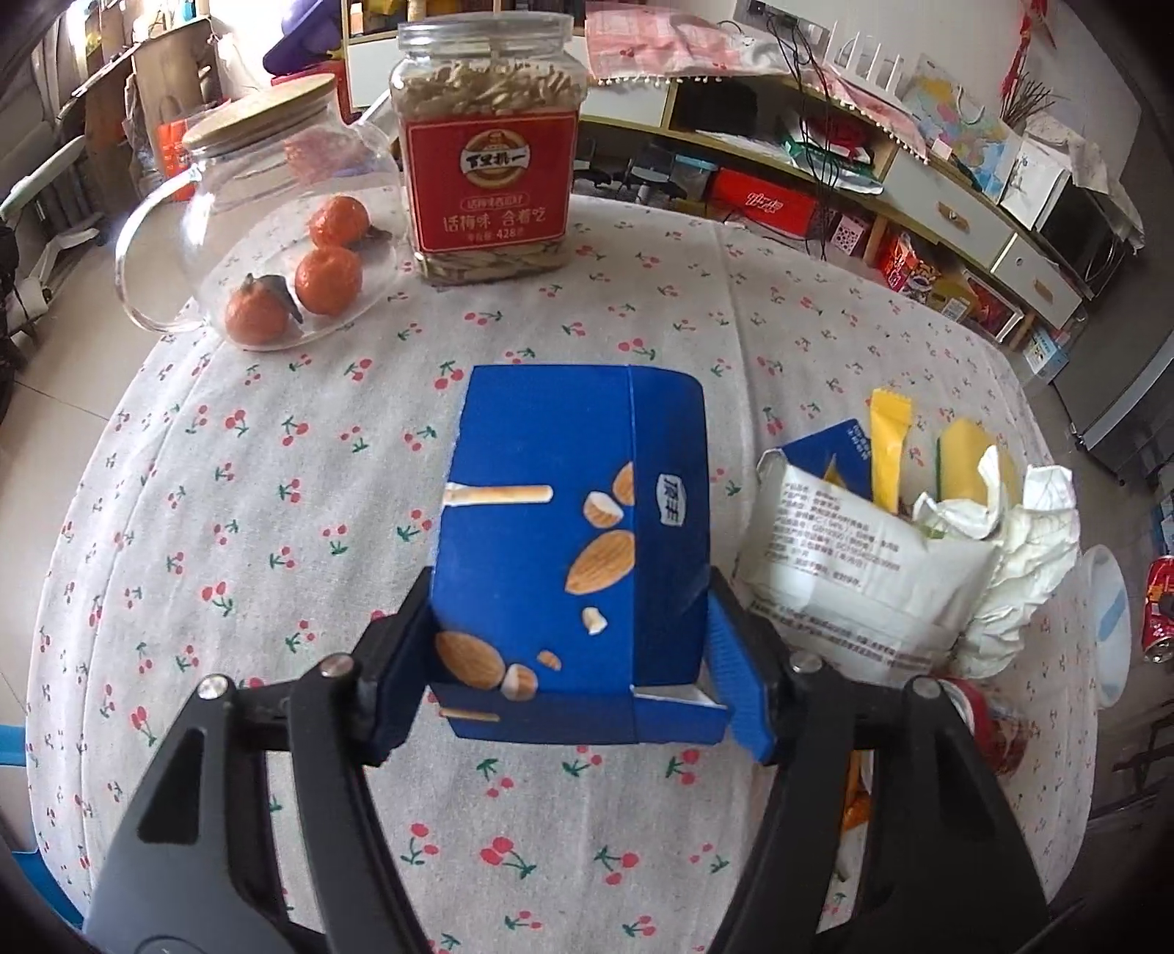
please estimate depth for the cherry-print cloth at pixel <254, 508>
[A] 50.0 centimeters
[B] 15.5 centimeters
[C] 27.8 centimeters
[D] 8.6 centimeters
B
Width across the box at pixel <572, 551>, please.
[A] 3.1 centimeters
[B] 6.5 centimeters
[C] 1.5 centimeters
B
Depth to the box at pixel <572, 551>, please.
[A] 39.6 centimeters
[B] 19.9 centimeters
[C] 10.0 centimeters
C
